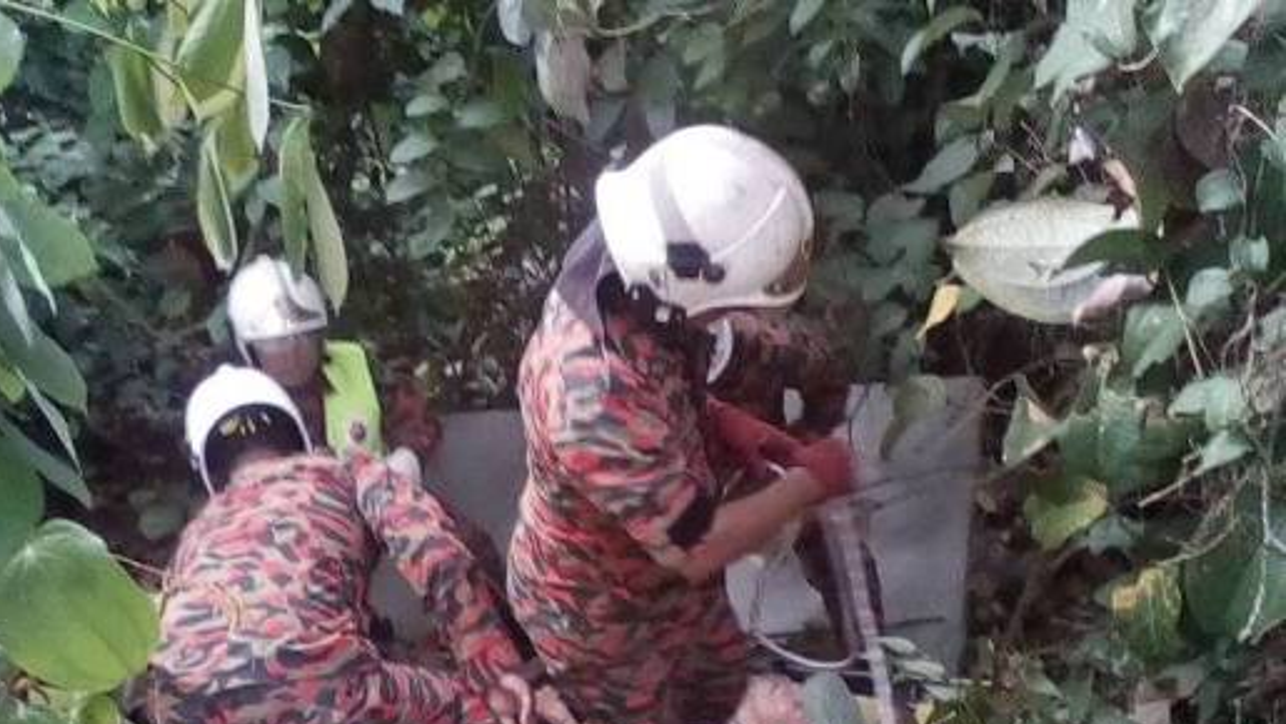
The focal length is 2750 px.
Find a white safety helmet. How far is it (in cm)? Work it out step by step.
Pixel: (707, 223)
Endpoints: (595, 190), (810, 250)
Size in pixels = √((810 − 595)² + (250 − 190)²) = 223 px
Actual size ≈ 30.4 cm
Distance from the camera = focal length × actual size ÷ size in pixels = 2750 × 30.4 ÷ 223 = 374.9 cm
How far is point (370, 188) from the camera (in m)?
4.24
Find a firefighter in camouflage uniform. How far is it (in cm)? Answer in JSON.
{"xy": [665, 445], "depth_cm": 380.8}
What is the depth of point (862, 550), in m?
3.94
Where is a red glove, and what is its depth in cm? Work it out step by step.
Pixel: (750, 438)
Endpoints: (705, 408), (792, 463)
Size in pixels = √((792 − 705)² + (463 − 408)²) = 103 px
Actual size ≈ 14.5 cm
Distance from the camera = focal length × actual size ÷ size in pixels = 2750 × 14.5 ÷ 103 = 387.1 cm
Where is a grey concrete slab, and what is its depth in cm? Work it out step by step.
Pixel: (777, 585)
Endpoints: (383, 565), (967, 525)
Size in pixels = √((967 − 383)² + (565 − 525)²) = 585 px
Actual size ≈ 85.7 cm
Distance from the camera = focal length × actual size ÷ size in pixels = 2750 × 85.7 ÷ 585 = 402.9 cm
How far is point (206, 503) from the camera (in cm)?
418.3
